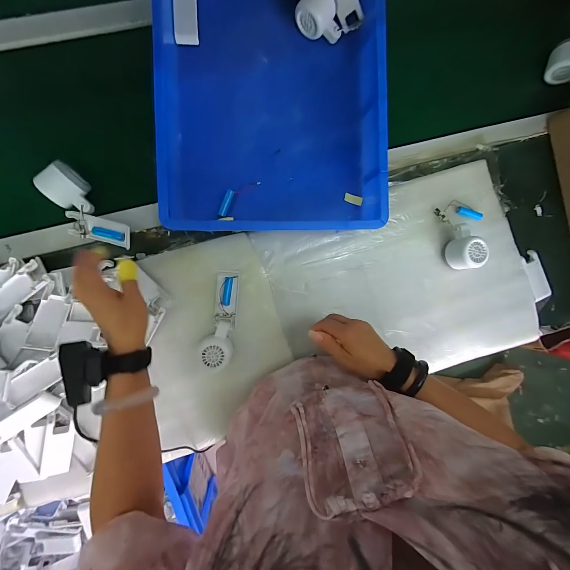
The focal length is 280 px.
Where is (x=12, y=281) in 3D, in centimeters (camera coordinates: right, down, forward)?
(-41.7, -0.5, 42.6)

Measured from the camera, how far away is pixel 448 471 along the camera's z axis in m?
0.23

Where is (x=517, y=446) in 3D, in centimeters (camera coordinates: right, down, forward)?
(28.0, 19.5, 33.5)

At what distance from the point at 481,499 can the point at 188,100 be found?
642 mm

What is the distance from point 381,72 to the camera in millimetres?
452

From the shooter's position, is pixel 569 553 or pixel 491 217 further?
pixel 491 217

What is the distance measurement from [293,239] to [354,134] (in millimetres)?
223

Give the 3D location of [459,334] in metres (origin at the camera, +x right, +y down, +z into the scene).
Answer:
(0.347, 0.098, 0.554)

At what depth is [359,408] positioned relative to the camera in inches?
11.59

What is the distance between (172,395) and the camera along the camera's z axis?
49.6 cm

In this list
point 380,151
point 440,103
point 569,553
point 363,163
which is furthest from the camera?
point 440,103

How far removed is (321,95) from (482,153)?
0.34 meters

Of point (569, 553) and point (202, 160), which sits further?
point (202, 160)

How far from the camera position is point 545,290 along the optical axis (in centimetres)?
56.6

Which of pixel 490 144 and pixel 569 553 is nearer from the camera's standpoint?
pixel 569 553

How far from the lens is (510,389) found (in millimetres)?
1224

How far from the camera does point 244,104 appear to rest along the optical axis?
50.5 cm

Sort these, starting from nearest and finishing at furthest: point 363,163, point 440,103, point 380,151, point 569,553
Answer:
point 569,553 → point 380,151 → point 363,163 → point 440,103

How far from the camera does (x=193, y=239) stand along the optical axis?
19.64 inches

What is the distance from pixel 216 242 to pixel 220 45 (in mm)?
350

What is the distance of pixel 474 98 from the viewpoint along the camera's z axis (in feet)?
2.37

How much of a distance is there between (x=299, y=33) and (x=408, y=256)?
0.45 m
